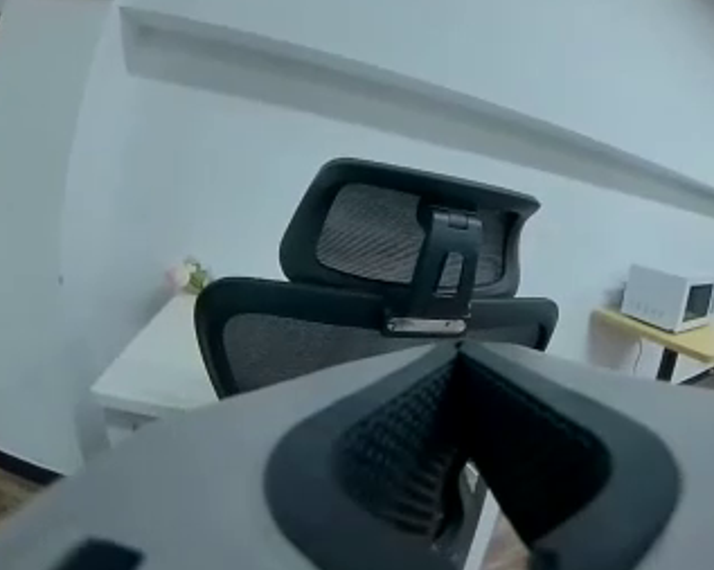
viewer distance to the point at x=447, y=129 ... 1.01 m
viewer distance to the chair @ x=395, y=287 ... 0.38 m
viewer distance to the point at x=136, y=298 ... 1.01 m
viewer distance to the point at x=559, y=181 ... 1.15 m
